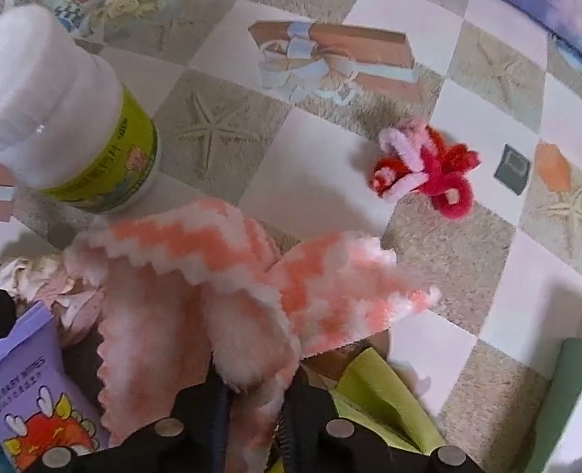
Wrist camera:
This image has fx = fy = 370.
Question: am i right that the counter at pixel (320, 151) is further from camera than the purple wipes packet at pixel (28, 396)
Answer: yes

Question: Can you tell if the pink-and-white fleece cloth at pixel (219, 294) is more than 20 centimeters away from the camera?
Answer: no

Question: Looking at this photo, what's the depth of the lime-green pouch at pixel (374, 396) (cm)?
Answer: 14.5

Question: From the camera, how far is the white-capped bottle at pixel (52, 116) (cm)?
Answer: 9.2

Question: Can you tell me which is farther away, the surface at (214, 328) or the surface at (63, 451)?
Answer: surface at (214, 328)

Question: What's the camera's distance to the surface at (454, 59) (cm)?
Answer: 18.8

